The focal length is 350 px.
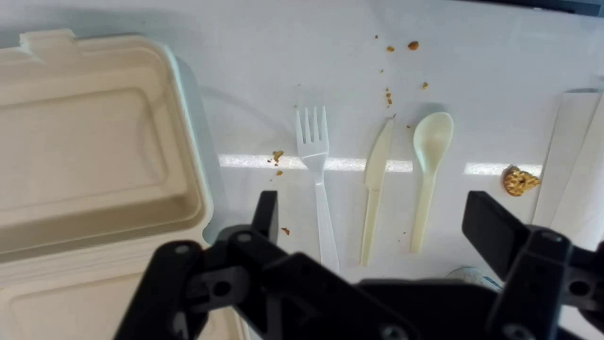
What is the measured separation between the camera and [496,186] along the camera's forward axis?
33.2 centimetres

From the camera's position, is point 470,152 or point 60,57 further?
point 470,152

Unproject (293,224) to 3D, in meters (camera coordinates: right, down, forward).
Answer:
(-0.010, 0.048, 0.316)

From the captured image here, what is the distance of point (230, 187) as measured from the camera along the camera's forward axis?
0.29 metres

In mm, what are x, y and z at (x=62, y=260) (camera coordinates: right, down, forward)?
(-178, 66, 255)

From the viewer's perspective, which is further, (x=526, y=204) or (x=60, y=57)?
(x=526, y=204)

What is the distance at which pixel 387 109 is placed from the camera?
0.29 m

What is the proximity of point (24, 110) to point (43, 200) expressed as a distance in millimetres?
71

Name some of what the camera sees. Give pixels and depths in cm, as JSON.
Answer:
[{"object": "fork", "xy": [314, 151], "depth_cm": 28.8}]

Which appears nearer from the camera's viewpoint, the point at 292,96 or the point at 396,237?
the point at 292,96

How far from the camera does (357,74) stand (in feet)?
0.90

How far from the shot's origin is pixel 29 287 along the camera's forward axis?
30.1 centimetres

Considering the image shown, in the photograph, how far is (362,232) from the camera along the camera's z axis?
33.0 cm

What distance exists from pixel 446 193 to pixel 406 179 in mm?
45

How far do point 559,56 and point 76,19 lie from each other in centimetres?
37.4

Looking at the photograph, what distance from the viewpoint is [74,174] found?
267 millimetres

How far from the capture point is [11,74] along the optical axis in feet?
0.77

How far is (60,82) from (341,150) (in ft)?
0.70
